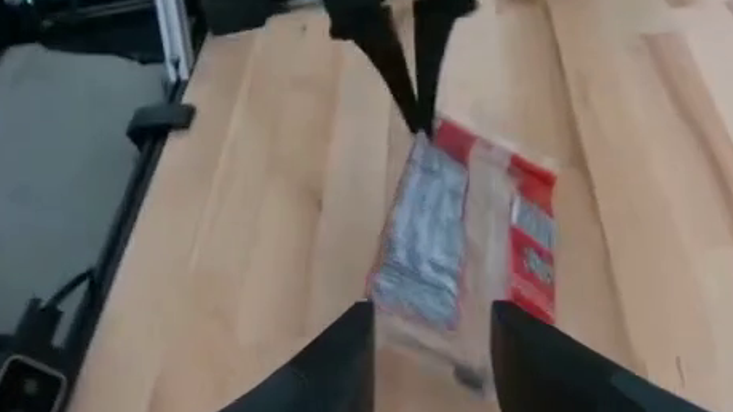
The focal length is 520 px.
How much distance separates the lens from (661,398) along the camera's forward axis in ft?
0.205

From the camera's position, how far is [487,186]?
293mm

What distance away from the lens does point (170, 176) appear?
42.9cm

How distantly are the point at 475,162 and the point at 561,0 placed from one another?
0.824ft

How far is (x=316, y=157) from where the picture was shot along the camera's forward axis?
40.6 centimetres

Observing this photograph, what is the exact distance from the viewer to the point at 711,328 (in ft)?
0.861

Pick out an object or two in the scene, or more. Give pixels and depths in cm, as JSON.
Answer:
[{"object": "bag", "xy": [460, 245], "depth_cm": 25.8}]

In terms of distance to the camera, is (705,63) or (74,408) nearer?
(74,408)

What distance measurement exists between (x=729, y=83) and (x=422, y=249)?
28.3cm

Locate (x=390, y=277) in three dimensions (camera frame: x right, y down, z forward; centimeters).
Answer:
(1.1, 3.2, 23.1)

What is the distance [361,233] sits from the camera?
1.152 ft

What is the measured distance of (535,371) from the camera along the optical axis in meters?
0.078

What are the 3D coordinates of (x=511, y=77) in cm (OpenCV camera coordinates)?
(11.6, -10.2, 41.4)

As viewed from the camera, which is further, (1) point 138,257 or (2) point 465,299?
(1) point 138,257

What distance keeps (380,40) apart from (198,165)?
22.8cm

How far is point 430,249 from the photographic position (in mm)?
247

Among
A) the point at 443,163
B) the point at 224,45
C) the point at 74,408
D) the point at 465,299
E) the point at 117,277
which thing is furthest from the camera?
the point at 224,45

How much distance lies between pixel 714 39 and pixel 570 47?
106 mm
